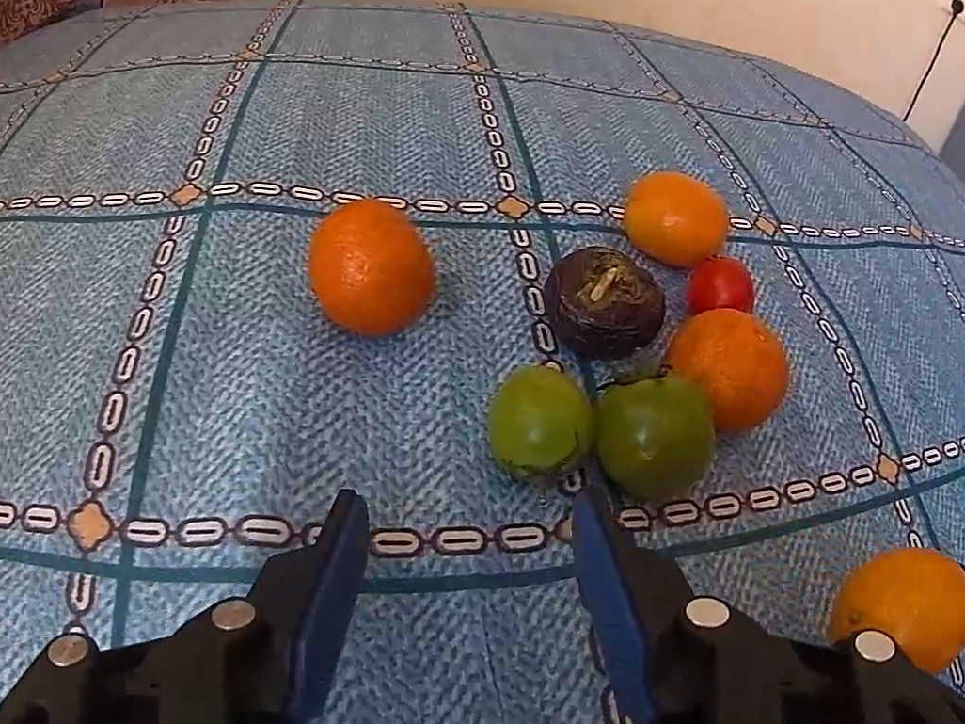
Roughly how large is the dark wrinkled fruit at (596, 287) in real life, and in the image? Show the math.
Real size ≈ 3.7 cm
Edges: (577, 249), (631, 353)
Apparent size = sqrt((631 - 577)^2 + (353 - 249)^2) = 117 px
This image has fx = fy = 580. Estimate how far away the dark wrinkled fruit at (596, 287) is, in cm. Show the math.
Depth = focal length * real size / apparent size = 580 * 3.7 / 117 = 18.3 cm
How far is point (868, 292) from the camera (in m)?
0.23
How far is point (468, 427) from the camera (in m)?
0.16
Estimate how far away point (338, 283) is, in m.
0.15
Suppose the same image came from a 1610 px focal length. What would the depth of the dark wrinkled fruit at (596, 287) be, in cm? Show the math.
Depth = focal length * real size / apparent size = 1610 * 3.7 / 117 = 50.9 cm
